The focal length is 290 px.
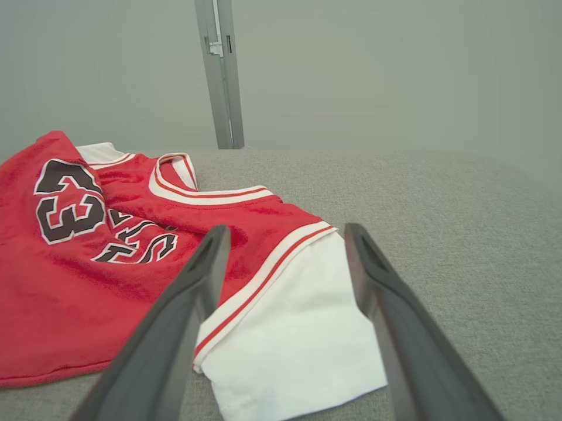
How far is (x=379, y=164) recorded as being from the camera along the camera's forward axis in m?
0.398

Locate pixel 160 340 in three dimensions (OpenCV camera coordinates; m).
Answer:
(-0.027, 0.029, 0.064)

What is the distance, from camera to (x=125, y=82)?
68.2 centimetres

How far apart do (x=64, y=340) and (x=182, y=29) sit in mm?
650

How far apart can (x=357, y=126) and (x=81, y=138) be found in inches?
28.97

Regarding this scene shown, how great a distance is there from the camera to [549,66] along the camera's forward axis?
619mm

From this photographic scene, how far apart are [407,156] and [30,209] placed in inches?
18.02

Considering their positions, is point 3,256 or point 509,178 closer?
point 3,256

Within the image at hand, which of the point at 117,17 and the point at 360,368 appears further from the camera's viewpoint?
the point at 117,17

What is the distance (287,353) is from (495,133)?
799 millimetres

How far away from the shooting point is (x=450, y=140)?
0.730 meters

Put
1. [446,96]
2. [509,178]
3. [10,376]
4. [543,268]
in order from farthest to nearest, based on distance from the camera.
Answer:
[446,96], [509,178], [543,268], [10,376]

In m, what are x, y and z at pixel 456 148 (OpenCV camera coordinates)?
(0.448, -0.159, 0.737)

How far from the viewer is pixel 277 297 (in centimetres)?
20.3

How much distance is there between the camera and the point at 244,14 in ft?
1.985

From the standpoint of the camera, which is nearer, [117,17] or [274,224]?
[274,224]

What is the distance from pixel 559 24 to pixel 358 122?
44.7 centimetres

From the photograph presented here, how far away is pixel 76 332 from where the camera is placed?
188mm

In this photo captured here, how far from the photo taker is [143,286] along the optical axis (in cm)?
20.8

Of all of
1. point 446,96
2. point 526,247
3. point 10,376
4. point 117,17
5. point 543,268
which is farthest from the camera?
point 446,96

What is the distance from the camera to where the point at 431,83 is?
659 millimetres

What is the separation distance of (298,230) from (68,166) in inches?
9.47

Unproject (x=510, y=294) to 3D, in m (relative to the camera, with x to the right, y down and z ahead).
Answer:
(0.173, 0.064, 0.217)
